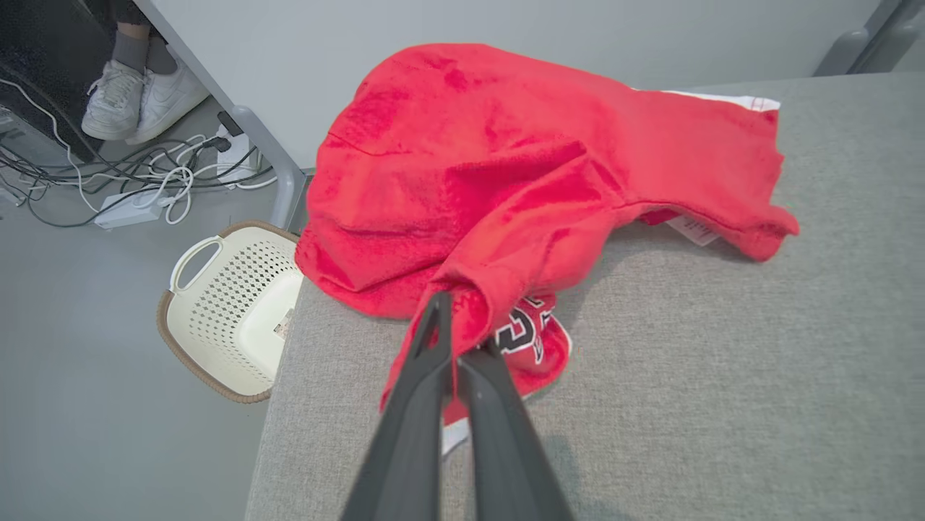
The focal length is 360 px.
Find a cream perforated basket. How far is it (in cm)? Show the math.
Location: (230, 310)
Opposite edges: (205, 382), (250, 221)
Size in pixels = √((250 − 205)² + (382 − 221)²) = 167 px
True size ≈ 28.0 cm
Distance = focal length × true size / size in pixels = 360 × 28.0 / 167 = 60.4 cm
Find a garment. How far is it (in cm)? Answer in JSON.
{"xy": [506, 174], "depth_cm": 18.9}
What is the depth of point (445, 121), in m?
0.22
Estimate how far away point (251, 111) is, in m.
0.62
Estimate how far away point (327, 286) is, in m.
0.24
